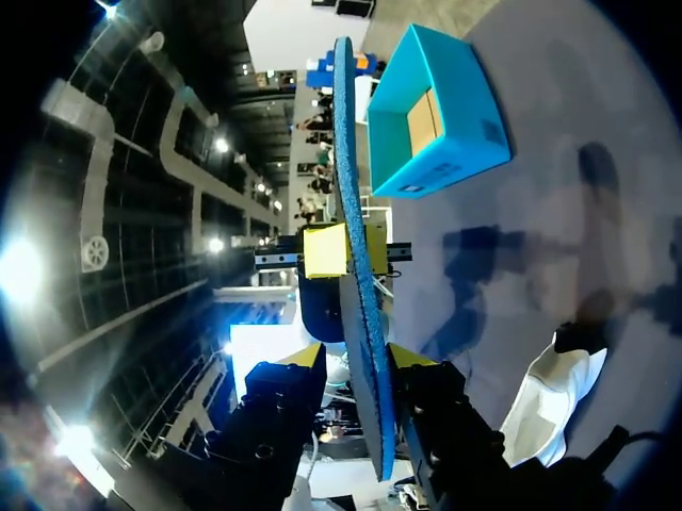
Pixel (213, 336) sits 5.2 meters from the camera.
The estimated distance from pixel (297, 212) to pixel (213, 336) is 4.5 meters.
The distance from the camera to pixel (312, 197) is 6.1 meters.
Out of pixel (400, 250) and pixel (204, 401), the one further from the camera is pixel (204, 401).
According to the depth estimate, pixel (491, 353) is 0.3 meters from the camera.
